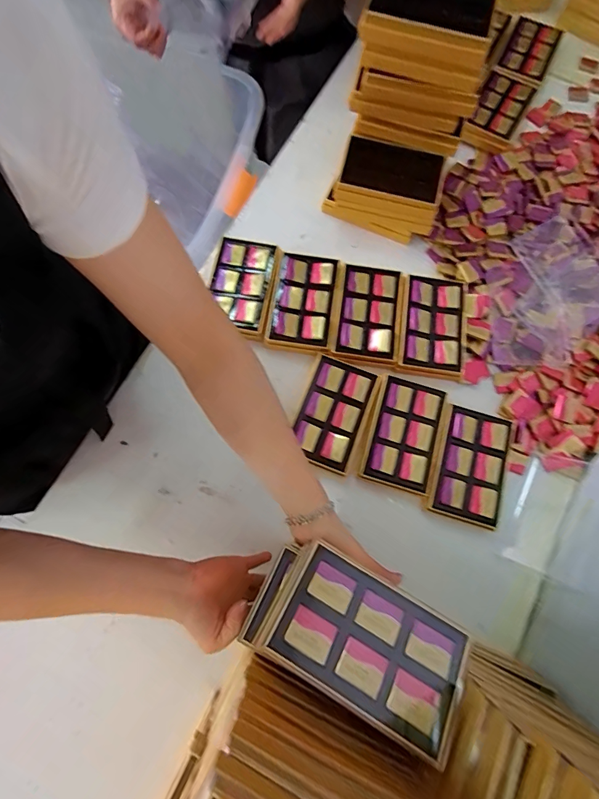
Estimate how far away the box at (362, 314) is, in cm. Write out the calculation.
Edge pixels: (375, 268), (362, 361)
True span: about 15.4 cm
Span in pixels = sqrt((375 - 362)^2 + (361 - 268)^2) = 94 px
Focal length: about 390 px
Distance from the camera = focal length * true span / span in pixels = 390 * 15.4 / 94 = 63.9 cm
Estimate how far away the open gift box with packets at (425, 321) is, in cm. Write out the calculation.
Edge pixels: (438, 278), (428, 375)
True span: about 15.6 cm
Span in pixels = sqrt((438 - 428)^2 + (375 - 278)^2) = 98 px
Distance from the camera = focal length * true span / span in pixels = 390 * 15.6 / 98 = 62.1 cm
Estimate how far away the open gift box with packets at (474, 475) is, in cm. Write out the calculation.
Edge pixels: (486, 414), (460, 520)
True span: about 16.4 cm
Span in pixels = sqrt((486 - 460)^2 + (520 - 414)^2) = 109 px
Distance from the camera = focal length * true span / span in pixels = 390 * 16.4 / 109 = 58.7 cm
